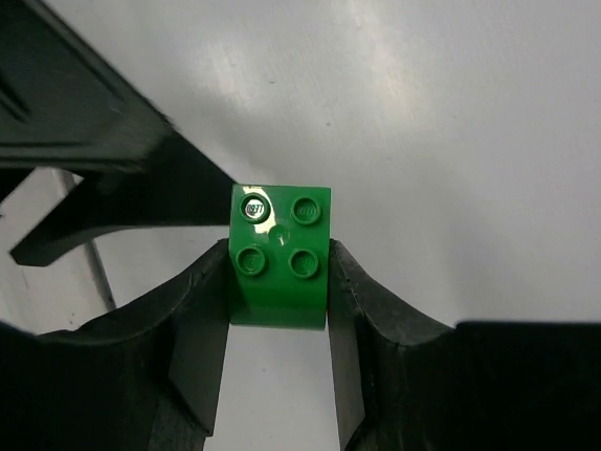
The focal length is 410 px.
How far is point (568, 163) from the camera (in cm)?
33.6
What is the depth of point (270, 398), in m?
0.402
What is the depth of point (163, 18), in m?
0.416
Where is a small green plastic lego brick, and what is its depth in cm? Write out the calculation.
Position in the image: (280, 222)
Endpoints: (276, 326), (281, 185)
Size in pixels = sqrt((281 - 276)^2 + (326 - 185)^2) = 141 px
True size ≈ 4.6 cm
Depth = focal length * true size / size in pixels = 410 * 4.6 / 141 = 13.4 cm
